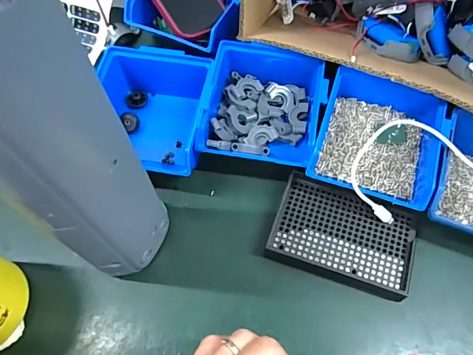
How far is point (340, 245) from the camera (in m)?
0.366
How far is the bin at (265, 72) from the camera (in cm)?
41.0
